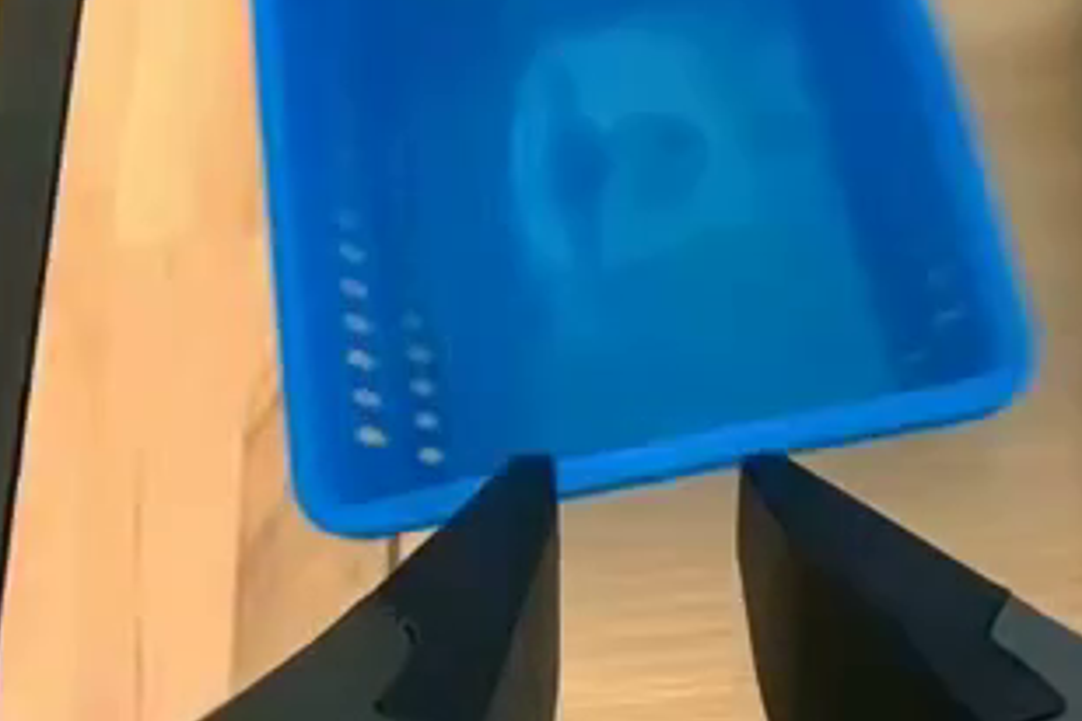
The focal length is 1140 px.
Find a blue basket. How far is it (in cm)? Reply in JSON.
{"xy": [639, 229], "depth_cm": 24.7}
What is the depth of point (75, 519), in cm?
30.0
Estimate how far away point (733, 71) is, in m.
0.254
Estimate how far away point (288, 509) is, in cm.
29.1
